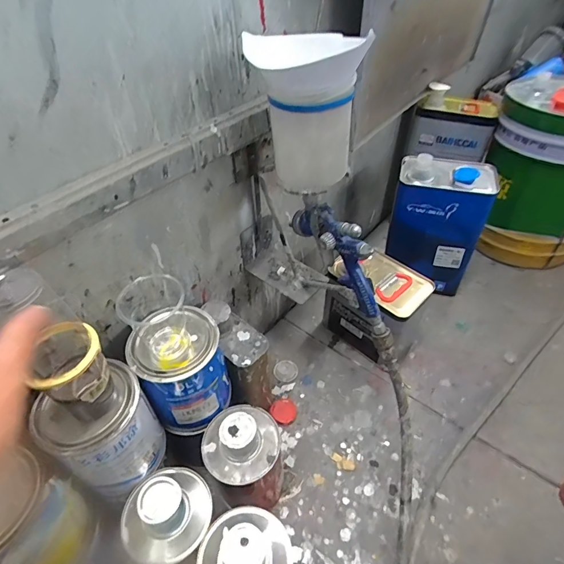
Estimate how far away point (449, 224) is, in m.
0.746
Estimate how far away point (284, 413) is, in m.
0.663
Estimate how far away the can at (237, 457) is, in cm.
53.8
